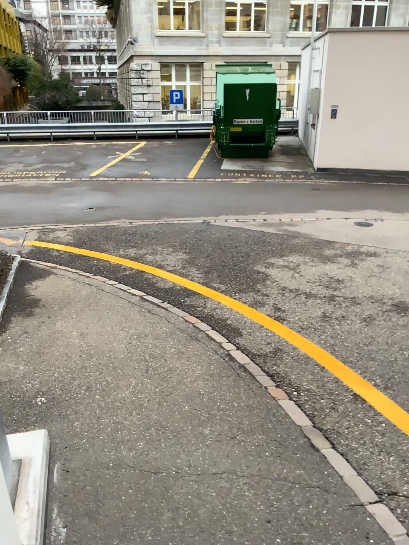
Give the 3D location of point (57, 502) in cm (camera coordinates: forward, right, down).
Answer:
(225, -73, 118)

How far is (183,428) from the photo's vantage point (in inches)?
109

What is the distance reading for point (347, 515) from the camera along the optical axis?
7.15 feet

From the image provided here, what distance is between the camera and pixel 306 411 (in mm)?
2924

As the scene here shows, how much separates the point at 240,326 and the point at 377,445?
165cm

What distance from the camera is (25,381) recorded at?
10.5 ft

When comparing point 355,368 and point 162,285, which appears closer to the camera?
point 355,368

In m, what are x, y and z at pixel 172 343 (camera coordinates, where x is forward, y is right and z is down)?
(3.74, -0.26, 0.63)

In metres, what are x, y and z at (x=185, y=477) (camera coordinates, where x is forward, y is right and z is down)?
(2.41, -0.10, 1.12)

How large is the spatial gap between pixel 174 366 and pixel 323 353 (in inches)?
45.9

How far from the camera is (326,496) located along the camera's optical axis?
2.28 metres

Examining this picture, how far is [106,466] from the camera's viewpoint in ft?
8.10

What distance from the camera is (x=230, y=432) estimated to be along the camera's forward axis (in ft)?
8.95

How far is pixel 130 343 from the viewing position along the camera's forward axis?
3.73m

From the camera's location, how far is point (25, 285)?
4.83 m

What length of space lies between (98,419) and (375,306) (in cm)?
291

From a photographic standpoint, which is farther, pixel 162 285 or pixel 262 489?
pixel 162 285

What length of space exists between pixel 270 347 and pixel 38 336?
1953 mm

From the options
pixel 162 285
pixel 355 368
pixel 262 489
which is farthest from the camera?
pixel 162 285

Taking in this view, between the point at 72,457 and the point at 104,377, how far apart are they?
783 millimetres

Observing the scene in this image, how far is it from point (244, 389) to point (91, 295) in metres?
2.13

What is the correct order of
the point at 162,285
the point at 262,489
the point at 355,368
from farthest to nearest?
1. the point at 162,285
2. the point at 355,368
3. the point at 262,489
